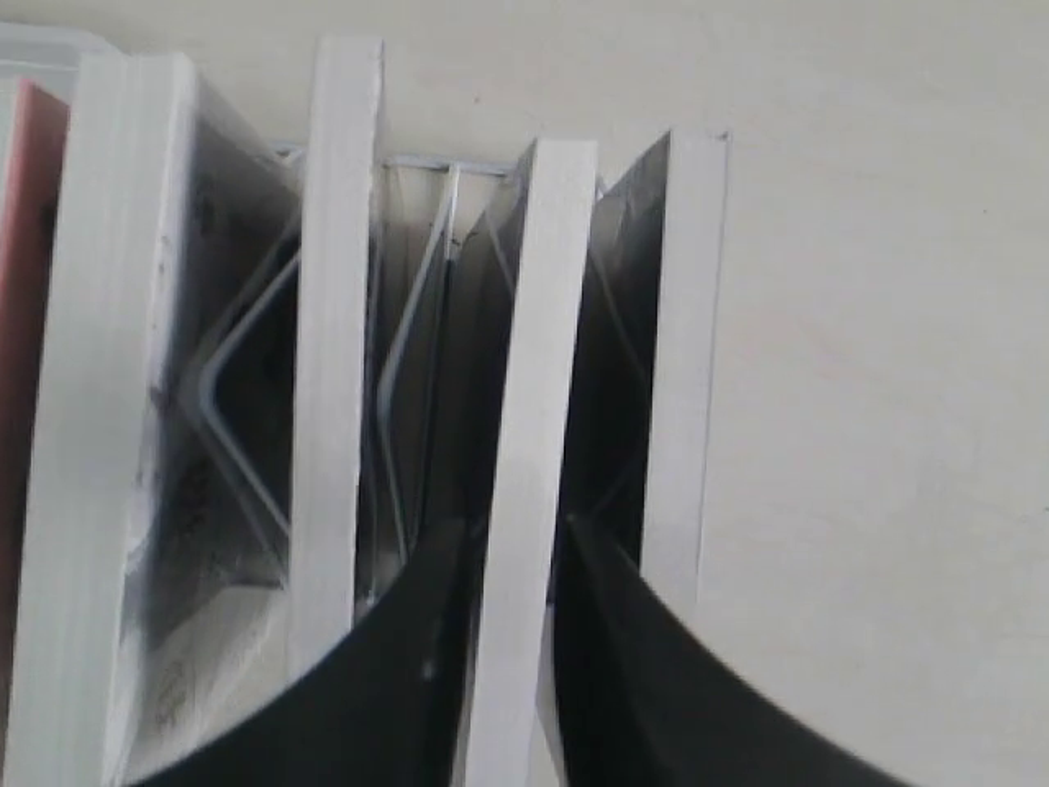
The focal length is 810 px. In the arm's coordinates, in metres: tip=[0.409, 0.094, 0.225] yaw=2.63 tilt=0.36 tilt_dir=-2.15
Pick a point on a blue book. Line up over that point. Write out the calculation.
Blue book: at (544, 328)
Where the gripper would land: (513, 539)
Gap right in the image ≈ 0.005 m
Gap up in the image ≈ 0.037 m
Image right, in the arm's axes = (cos(yaw), sin(yaw)) = (cos(2.63), sin(2.63)) = (-0.872, 0.490)
Image up, in the arm's axes = (-sin(yaw), cos(yaw)) = (-0.490, -0.872)
Move = gap right × image right + gap up × image up = 0.005 × (-0.872, 0.490) + 0.037 × (-0.490, -0.872) = (-0.022, -0.030) m
Goal = tip + move = (0.409, 0.094) + (-0.022, -0.030) = (0.387, 0.064) m
Length of the move = √((-0.022)² + (-0.030)²) = 0.037 m
Lined up before moving (within 0.02 m)? 0.037 ≥ 0.02, so no
